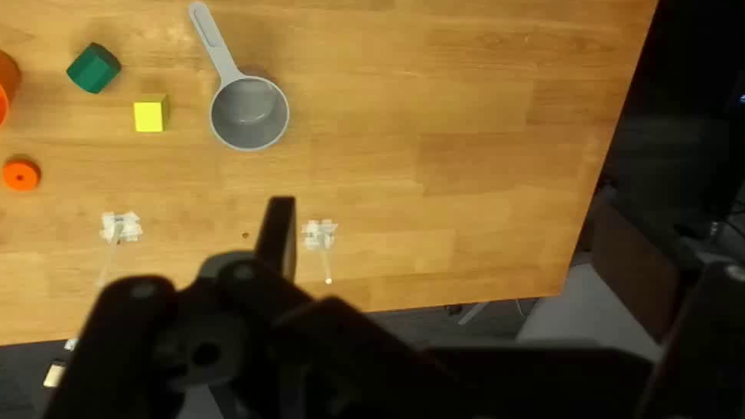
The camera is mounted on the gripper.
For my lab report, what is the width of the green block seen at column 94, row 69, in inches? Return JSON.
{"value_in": 1.9}

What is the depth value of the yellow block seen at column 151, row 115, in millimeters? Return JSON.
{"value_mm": 605}

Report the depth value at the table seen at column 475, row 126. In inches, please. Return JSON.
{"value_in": 29.2}

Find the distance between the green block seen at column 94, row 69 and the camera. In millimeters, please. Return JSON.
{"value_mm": 564}

